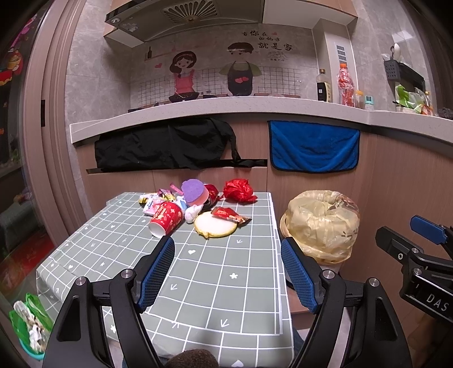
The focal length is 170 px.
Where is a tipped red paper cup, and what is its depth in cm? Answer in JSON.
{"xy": [166, 218], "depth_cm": 39.1}
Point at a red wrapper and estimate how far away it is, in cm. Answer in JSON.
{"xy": [229, 214], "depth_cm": 43.4}
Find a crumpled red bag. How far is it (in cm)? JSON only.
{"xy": [238, 190], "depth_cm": 51.2}
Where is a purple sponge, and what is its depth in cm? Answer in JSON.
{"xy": [194, 193], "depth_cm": 46.3}
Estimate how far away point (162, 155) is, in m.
0.587
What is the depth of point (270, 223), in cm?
43.4
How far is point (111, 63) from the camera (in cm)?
73.3
